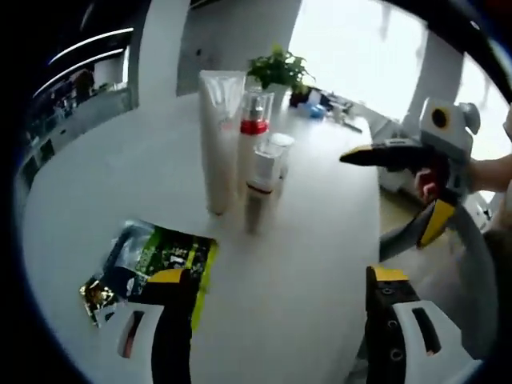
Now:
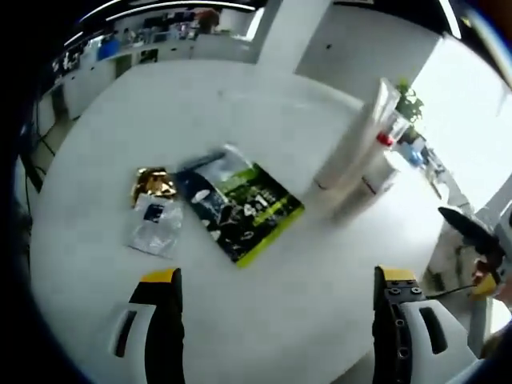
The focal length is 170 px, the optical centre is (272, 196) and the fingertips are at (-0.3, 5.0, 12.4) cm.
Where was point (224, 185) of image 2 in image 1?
[141, 264]
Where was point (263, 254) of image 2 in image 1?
[205, 306]
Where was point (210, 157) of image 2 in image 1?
[118, 243]
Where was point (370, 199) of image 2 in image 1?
[269, 199]
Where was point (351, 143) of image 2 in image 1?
[212, 160]
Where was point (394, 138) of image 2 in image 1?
[264, 119]
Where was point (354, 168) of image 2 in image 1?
[235, 179]
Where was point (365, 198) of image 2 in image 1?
[264, 202]
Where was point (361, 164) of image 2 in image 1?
[240, 170]
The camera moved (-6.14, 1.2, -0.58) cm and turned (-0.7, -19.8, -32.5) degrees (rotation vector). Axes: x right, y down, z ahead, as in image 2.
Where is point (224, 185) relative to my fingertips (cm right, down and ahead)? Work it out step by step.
In image 1: (141, 264)
Lens distortion: too large to triangulate
Depth ≈ 20.5 cm
Right of the camera ≈ -6.0 cm
Down from the camera ≈ -1.4 cm
Offset = (right, down, depth) - fingertips = (-6.0, -1.4, 20.5) - (-0.3, 5.0, 12.4) = (-5.7, -6.4, 8.1) cm
Would closing now pinch that exact spot? no
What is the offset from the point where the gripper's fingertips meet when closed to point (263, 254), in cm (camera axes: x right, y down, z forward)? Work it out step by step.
In image 1: (205, 306)
Lens distortion: too large to triangulate
Depth ≈ 17.3 cm
Right of the camera = (x - centre x) * depth / focal length = (263 - 272) * 17.3 / 170 = -0.9 cm
Down from the camera = (y - centre y) * depth / focal length = (254 - 196) * 17.3 / 170 = 5.9 cm
Offset = (right, down, depth) - fingertips = (-0.9, 5.9, 17.3) - (-0.3, 5.0, 12.4) = (-0.6, 0.9, 4.9) cm
Would closing now pinch that exact spot? no
